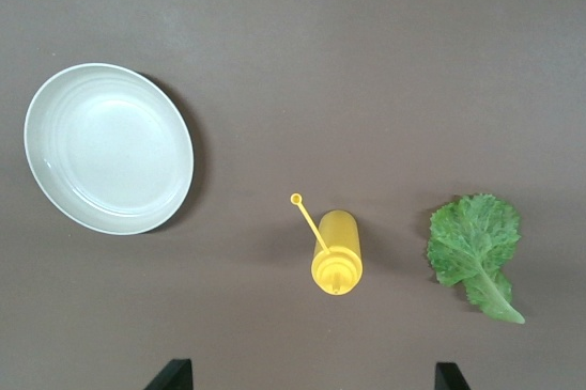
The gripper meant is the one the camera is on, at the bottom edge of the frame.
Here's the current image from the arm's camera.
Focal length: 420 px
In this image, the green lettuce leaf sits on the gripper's right.
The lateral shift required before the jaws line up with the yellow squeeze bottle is 0.2 inches right.
